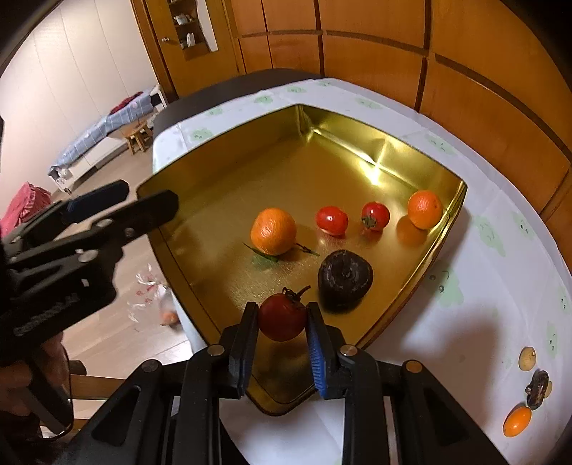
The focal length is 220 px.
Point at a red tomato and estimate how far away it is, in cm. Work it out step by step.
Pixel: (282, 317)
Edge pixels: (259, 309), (306, 315)
Size in pixels = sqrt((306 - 259)^2 + (315 - 309)^2) = 47 px
Actual size ≈ 2.5 cm
Distance from the camera = focal length * actual size / size in pixels = 220 * 2.5 / 47 = 11.7 cm
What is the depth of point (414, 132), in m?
0.301
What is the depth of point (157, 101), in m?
1.410
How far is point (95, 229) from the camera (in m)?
0.066
